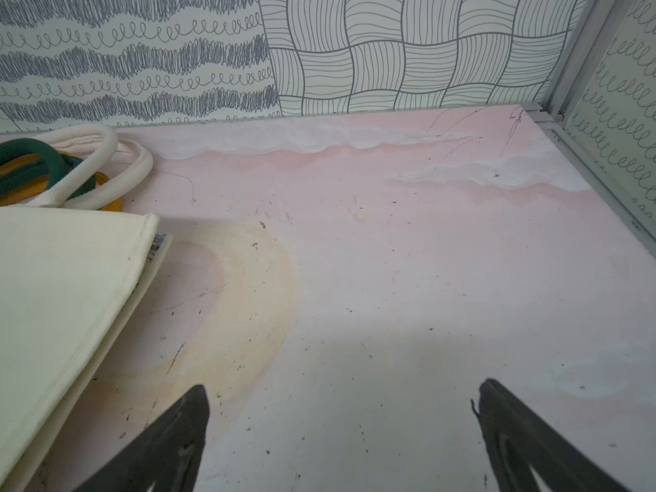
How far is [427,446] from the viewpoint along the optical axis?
14.3 centimetres

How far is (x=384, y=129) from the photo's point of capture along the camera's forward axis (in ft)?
1.09

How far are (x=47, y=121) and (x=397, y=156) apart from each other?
0.53 meters

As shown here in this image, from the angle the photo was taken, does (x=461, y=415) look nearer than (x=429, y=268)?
Yes

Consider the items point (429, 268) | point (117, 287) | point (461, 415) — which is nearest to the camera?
point (461, 415)

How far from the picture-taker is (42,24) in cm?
34.3

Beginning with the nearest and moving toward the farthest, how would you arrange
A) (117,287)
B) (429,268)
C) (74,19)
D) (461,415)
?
(461,415), (117,287), (429,268), (74,19)

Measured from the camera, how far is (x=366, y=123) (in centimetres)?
34.6

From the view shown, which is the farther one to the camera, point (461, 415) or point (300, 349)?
point (300, 349)

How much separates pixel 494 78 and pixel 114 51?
0.50m

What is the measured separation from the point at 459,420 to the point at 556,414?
52 millimetres

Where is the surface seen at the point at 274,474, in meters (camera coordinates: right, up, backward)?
(-0.027, -0.108, -0.143)

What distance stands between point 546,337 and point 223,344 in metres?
0.21

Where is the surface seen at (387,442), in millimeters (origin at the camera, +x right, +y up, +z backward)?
(32, -96, -146)

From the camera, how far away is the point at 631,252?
20.0cm

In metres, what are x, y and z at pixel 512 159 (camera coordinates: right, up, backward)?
(0.195, 0.085, -0.280)

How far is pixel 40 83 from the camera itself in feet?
1.29

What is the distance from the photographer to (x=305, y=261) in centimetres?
22.3

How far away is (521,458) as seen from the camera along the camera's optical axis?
75 millimetres

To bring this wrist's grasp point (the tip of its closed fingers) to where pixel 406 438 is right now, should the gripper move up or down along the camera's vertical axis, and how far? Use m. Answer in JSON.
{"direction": "down", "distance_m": 0.046}

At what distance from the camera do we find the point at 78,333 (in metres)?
0.17

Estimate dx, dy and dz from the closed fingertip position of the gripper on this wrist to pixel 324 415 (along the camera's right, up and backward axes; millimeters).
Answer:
(-6, -39, -60)

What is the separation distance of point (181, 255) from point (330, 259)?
127 millimetres

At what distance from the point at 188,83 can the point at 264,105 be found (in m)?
0.10

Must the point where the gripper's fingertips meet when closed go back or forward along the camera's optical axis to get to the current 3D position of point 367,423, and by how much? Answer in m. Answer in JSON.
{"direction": "forward", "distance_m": 0.056}

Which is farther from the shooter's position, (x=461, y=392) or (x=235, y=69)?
(x=235, y=69)

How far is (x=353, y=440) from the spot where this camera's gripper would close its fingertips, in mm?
71
